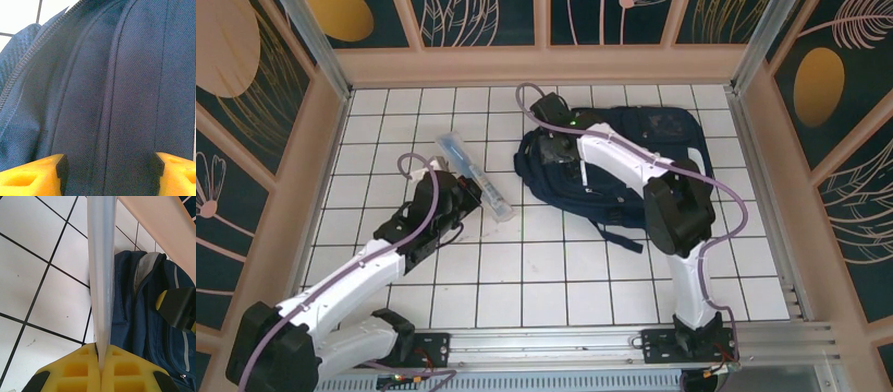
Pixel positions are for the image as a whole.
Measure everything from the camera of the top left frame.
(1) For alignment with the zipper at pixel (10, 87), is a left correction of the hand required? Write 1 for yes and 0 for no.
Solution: 1
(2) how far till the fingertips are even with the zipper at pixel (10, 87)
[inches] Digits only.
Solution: 1.1
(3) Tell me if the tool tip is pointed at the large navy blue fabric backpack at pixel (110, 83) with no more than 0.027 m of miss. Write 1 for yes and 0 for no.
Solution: 0
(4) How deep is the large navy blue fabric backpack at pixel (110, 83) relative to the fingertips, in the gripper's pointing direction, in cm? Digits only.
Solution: 2.6
